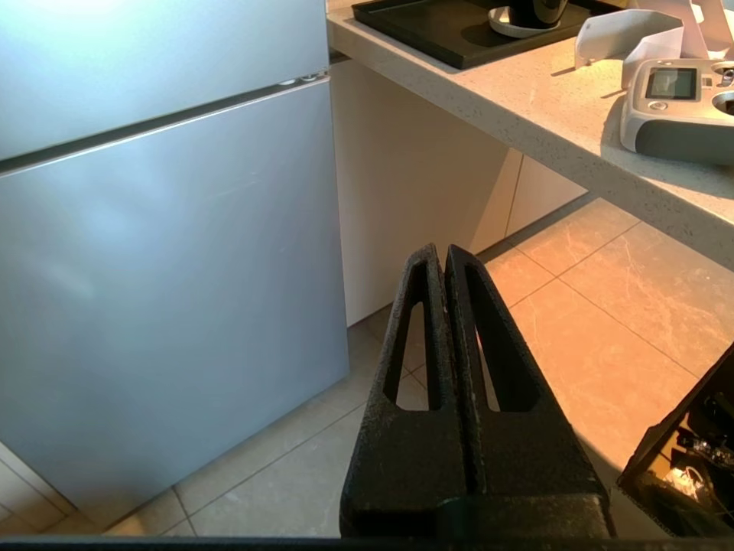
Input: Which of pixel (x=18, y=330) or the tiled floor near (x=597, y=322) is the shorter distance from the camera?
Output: Pixel (x=18, y=330), it seems.
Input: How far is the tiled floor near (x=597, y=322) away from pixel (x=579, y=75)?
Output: Roughly 93.9 cm.
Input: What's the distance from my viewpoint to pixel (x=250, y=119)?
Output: Depth: 70.4 cm.
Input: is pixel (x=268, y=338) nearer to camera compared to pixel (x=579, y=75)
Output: Nope.
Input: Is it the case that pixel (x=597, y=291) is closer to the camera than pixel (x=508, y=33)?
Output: Nope.
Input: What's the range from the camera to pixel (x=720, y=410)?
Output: I'd say 102.6 cm.
